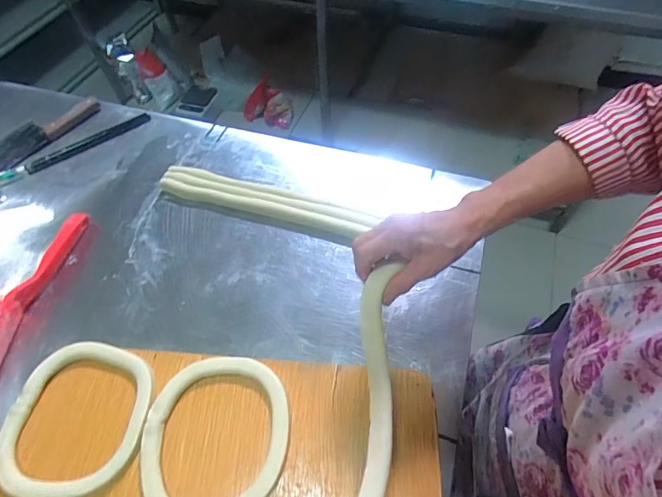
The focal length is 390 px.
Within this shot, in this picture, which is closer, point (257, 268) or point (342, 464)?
point (342, 464)

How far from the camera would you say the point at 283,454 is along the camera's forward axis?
17.46 inches

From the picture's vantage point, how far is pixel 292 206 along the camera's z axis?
2.051 feet

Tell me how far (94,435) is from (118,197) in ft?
1.275

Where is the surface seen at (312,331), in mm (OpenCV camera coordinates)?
(-26, 113, 529)

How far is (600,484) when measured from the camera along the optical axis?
18.3 cm

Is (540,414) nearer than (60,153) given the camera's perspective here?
Yes

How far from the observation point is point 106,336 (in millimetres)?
539

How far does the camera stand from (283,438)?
453mm

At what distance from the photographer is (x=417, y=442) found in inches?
17.55

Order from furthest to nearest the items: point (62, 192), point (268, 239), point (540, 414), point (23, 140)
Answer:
point (23, 140)
point (62, 192)
point (268, 239)
point (540, 414)

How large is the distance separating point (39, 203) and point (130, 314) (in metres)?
0.302

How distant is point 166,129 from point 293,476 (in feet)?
2.115

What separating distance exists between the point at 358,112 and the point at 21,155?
1.272m

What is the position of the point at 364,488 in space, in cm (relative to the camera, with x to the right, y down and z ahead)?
(3.0, 21.8, 35.4)

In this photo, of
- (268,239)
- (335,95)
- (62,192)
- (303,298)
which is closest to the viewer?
(303,298)

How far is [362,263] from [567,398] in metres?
0.211

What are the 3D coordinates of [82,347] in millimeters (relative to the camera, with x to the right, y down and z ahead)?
(-324, 130, 511)

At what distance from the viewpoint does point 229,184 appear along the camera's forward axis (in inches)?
25.72

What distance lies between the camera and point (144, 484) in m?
0.427

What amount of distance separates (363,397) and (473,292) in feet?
0.697

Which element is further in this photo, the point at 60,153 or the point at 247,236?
the point at 60,153

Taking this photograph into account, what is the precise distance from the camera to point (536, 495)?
0.333 metres
